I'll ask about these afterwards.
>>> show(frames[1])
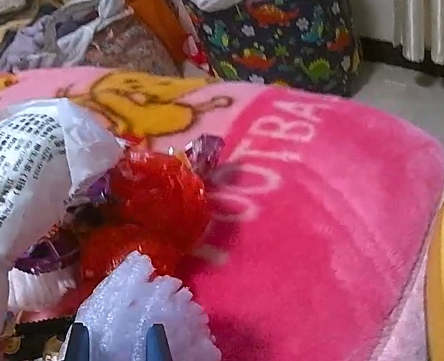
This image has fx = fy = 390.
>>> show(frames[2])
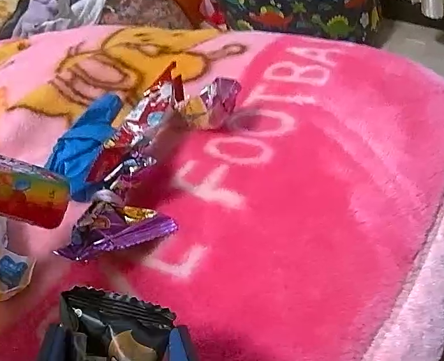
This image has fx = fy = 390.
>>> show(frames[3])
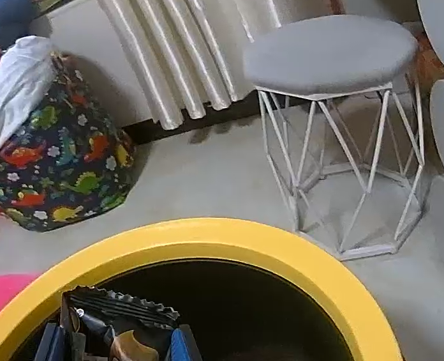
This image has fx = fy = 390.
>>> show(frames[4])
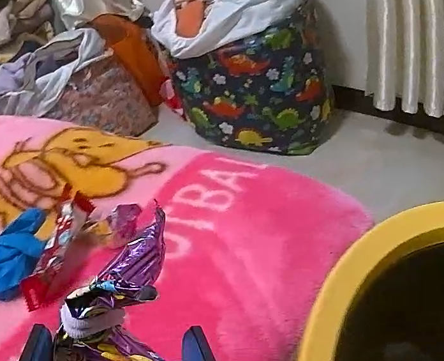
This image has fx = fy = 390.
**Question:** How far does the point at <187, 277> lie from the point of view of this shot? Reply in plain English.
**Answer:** I'd estimate 25 cm.

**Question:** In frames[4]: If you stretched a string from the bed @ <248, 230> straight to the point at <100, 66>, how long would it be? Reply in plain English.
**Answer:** About 124 cm, straight-line.

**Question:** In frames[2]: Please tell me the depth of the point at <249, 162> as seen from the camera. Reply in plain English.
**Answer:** Estimated at 23 cm.

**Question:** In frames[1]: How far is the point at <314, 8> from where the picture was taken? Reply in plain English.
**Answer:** It's roughly 99 cm from the lens.

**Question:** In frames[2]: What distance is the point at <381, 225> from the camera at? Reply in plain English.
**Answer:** Around 18 cm.

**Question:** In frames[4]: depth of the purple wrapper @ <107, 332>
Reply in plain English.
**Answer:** 11 cm, roughly.

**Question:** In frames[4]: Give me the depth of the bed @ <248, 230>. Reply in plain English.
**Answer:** Roughly 29 cm from the viewpoint.

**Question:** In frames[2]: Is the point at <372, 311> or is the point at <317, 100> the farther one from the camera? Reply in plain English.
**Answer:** My answer is the point at <317, 100>.

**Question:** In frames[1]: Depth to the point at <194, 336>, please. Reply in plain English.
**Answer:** 13 cm.

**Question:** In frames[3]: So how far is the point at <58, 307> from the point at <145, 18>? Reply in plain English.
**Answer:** Just about 105 cm.

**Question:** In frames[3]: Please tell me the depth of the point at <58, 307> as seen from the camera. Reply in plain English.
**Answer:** Its depth is about 25 cm.

